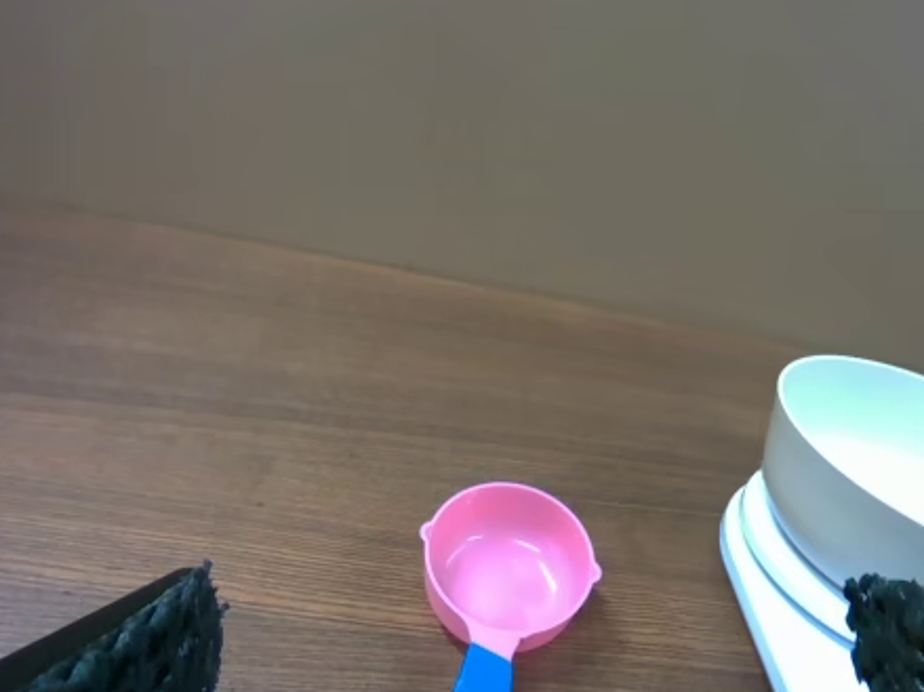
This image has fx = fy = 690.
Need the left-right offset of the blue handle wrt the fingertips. 2.4 cm left
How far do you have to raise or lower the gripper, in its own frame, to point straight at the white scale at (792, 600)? 16.9 cm down
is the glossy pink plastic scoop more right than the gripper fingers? Nope
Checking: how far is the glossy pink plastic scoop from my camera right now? Roughly 32.0 cm
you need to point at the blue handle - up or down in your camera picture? Down
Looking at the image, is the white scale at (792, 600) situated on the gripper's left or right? Right
